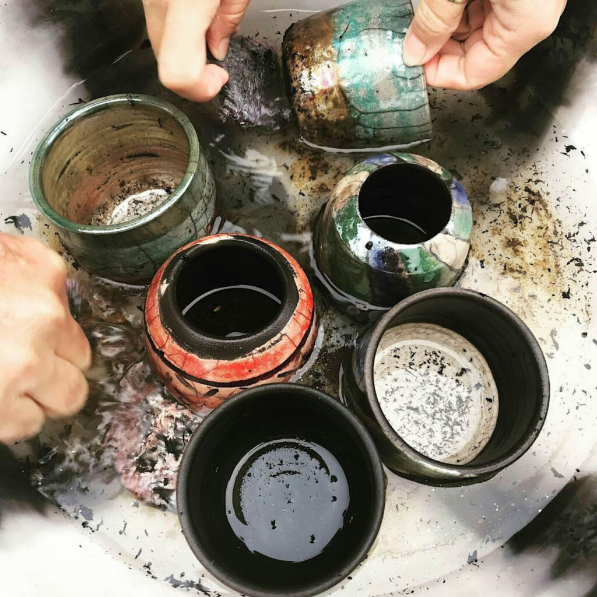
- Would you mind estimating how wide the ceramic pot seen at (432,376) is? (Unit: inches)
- 4.1 inches
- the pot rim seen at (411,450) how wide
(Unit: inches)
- 3.6 inches
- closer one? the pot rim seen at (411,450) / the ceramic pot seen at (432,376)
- the pot rim
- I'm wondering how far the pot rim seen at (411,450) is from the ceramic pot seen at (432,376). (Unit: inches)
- 3.8 inches
